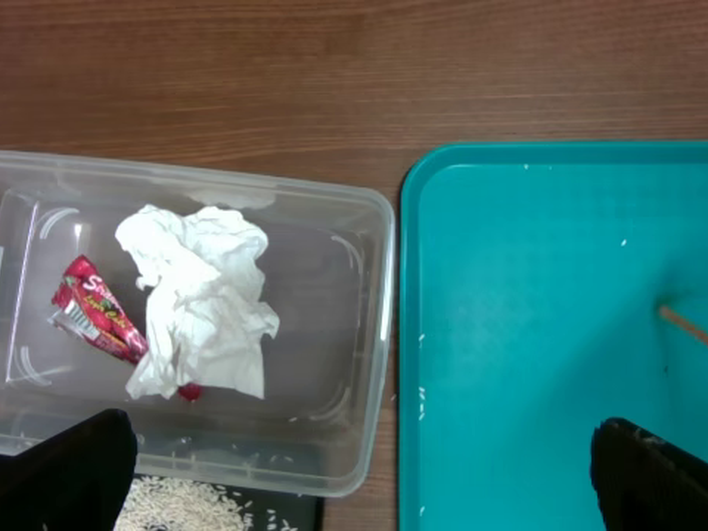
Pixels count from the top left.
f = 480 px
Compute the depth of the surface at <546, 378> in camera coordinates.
37.2 cm
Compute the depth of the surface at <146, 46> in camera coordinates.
42.6 cm
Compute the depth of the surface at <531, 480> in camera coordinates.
36.5 cm
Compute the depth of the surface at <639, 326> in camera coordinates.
37.1 cm
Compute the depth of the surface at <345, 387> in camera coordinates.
38.0 cm
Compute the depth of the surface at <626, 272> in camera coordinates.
37.6 cm
